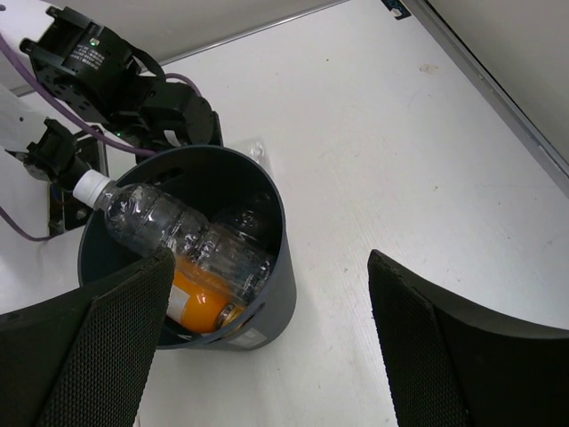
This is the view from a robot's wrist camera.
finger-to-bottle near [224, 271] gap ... 19.5cm
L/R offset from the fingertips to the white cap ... 17.3cm left
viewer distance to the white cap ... 31.9cm
